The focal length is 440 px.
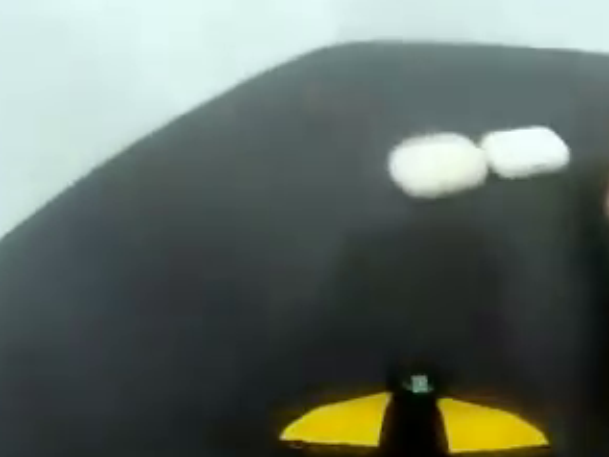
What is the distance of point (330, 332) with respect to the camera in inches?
7.92

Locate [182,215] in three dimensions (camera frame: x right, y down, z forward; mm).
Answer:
(-93, -8, 325)

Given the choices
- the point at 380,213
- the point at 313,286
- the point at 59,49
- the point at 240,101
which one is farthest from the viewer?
the point at 240,101

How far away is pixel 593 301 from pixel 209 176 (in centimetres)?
30.4

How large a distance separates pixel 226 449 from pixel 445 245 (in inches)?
6.06

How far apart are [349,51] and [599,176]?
0.509 m

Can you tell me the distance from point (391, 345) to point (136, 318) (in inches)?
5.74

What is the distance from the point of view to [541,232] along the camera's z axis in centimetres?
21.9

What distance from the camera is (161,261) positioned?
282mm

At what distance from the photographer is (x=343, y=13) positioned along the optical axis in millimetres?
733

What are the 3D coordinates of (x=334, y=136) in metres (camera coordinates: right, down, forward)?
(0.026, -0.081, 0.384)

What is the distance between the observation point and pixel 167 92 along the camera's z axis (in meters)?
0.537

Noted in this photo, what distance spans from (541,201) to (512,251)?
0.176 feet

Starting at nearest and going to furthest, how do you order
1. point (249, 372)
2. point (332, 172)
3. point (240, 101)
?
point (249, 372), point (332, 172), point (240, 101)

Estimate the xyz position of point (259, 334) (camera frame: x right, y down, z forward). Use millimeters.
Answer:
(-23, 51, 210)

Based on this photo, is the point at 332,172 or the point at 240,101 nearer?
the point at 332,172

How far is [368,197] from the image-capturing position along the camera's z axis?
289mm

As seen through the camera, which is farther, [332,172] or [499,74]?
[499,74]

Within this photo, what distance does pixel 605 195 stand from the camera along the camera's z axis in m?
0.229

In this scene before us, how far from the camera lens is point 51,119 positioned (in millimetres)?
420

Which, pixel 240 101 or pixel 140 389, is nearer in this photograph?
pixel 140 389

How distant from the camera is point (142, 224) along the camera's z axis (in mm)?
328

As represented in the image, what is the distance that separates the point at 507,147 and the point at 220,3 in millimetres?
464
